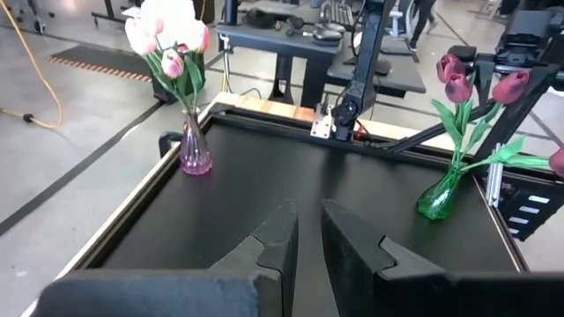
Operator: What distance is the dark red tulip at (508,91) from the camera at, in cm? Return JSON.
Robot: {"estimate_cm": 40.8}
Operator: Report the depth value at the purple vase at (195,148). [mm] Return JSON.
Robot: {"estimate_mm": 602}
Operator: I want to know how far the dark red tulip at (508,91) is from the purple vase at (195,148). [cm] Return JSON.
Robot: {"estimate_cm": 55.2}
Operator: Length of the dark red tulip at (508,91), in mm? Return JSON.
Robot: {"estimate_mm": 58}
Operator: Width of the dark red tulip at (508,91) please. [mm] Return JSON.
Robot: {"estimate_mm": 32}
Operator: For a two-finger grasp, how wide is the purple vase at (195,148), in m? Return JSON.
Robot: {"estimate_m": 0.051}
